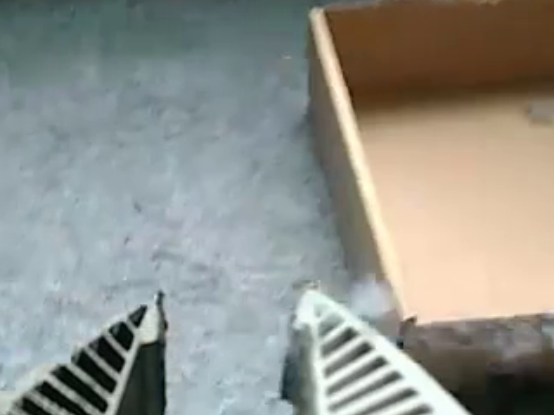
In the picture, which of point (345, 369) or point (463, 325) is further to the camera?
point (463, 325)

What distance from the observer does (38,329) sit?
0.281 m

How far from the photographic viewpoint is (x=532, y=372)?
0.255 metres

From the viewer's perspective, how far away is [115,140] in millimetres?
345

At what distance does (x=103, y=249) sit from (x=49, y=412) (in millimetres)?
209

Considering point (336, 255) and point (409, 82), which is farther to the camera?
point (409, 82)

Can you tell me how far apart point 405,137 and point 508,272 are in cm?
7.6

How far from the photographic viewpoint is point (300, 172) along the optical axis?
1.091 feet

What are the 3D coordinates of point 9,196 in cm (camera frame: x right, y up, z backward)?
(-11.3, 0.5, -32.3)

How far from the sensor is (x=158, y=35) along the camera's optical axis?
1.296ft

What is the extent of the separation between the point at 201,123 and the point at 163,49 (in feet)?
0.195

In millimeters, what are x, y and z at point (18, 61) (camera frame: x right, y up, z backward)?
(-130, 74, -383)

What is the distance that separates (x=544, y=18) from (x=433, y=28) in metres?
0.046

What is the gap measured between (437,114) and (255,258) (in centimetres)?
11.0

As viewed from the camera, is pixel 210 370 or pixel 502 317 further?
pixel 210 370

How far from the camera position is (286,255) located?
304mm

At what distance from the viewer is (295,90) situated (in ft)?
1.202

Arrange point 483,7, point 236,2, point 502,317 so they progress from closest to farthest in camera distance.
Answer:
point 502,317
point 483,7
point 236,2

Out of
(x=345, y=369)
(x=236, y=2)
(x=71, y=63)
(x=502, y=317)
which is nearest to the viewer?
(x=345, y=369)

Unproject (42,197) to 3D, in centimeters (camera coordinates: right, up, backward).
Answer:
(-9.9, 0.4, -32.3)

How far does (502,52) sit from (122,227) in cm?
18.1

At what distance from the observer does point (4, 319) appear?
283mm

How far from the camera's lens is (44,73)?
1.235 feet
